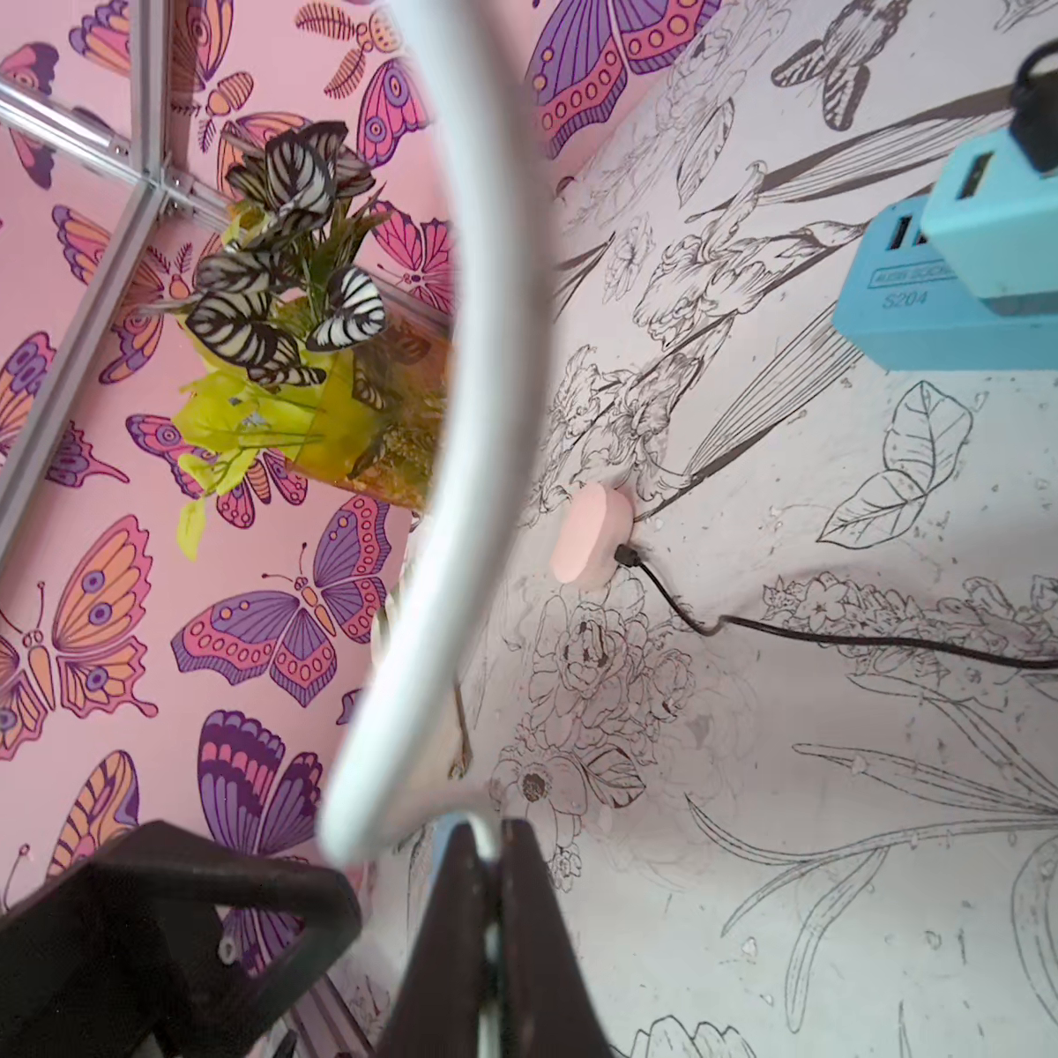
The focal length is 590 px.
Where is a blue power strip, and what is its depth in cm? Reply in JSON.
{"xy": [894, 306], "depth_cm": 20.8}
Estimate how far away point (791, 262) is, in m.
0.299
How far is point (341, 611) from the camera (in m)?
0.734
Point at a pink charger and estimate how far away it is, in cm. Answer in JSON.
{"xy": [600, 512], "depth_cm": 33.3}
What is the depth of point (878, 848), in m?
0.190
